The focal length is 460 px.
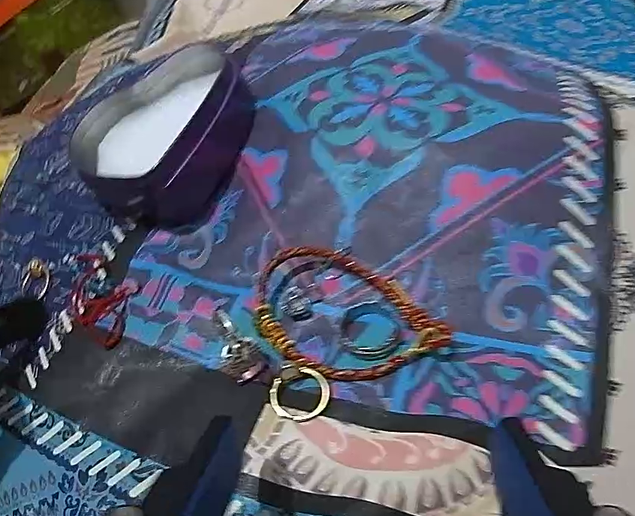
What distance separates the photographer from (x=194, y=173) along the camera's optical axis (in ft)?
0.649

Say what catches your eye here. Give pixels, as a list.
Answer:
- orange braided bracelet (354, 315)
- tin (167, 146)
- gold ring (299, 397)

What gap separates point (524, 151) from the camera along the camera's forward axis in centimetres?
17.5

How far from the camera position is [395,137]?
191 mm

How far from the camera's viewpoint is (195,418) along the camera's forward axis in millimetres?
150

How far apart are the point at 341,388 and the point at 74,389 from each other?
0.107m

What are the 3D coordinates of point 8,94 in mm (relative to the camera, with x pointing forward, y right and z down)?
(1399, -1176, -651)

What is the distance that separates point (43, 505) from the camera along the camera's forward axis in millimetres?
131

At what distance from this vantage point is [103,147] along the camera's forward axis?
0.769 ft

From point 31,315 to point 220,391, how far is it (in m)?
0.102

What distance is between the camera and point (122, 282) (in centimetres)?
19.4

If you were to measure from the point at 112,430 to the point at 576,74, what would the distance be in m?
0.292

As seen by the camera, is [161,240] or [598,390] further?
[161,240]

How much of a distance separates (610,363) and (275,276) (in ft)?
0.424

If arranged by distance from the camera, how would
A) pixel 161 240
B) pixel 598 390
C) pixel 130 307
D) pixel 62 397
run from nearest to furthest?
pixel 598 390
pixel 62 397
pixel 130 307
pixel 161 240

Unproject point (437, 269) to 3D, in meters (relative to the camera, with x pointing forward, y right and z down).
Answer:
(0.169, 0.045, 0.004)

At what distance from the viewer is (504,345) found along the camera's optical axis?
0.490ft

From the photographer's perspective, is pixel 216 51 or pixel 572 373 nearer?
pixel 572 373
